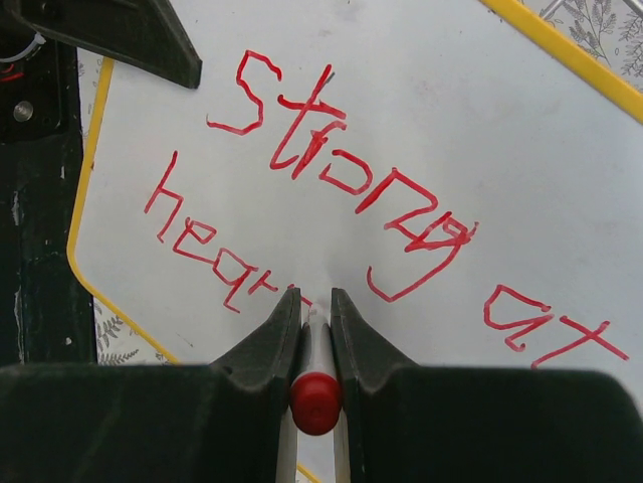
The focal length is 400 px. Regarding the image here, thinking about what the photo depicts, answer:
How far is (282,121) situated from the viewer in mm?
167

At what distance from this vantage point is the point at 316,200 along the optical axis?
176 millimetres

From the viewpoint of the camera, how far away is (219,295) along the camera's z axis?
21.9cm

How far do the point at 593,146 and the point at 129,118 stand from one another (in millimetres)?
203

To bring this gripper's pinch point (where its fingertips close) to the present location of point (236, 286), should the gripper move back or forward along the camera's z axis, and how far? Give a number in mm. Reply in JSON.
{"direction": "forward", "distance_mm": 63}

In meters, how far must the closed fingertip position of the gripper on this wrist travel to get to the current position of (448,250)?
0.056

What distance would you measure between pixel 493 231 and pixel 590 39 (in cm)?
26.4

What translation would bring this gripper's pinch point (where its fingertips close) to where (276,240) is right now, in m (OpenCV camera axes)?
(-0.020, -0.022, 0.043)

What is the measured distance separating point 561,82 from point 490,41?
0.026m

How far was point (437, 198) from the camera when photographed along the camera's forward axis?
0.154 m

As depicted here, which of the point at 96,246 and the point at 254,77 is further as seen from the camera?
the point at 96,246

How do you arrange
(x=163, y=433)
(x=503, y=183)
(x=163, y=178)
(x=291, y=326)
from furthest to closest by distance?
1. (x=163, y=178)
2. (x=503, y=183)
3. (x=291, y=326)
4. (x=163, y=433)

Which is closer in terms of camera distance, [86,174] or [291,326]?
[291,326]

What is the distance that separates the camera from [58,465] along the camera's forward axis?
0.095 feet

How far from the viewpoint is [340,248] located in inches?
7.07

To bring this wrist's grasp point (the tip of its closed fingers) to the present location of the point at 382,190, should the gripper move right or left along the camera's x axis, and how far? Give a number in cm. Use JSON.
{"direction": "right", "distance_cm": 2.6}

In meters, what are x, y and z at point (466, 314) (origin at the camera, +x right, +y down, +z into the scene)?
(0.061, 0.029, 0.167)

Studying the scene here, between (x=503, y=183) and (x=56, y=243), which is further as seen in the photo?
(x=56, y=243)

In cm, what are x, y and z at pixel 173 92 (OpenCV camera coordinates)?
(-6.9, -7.1, 18.2)

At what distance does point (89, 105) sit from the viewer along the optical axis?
0.352m

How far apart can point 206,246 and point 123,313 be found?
97 millimetres

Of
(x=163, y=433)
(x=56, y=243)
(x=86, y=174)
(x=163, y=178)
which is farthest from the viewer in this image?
(x=56, y=243)

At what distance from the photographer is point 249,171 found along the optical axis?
18.4 cm

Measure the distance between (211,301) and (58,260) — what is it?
0.204 meters

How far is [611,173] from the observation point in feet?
0.429

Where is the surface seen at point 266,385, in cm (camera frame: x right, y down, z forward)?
(-0.9, 2.2, 6.1)

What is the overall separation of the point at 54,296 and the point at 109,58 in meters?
0.235
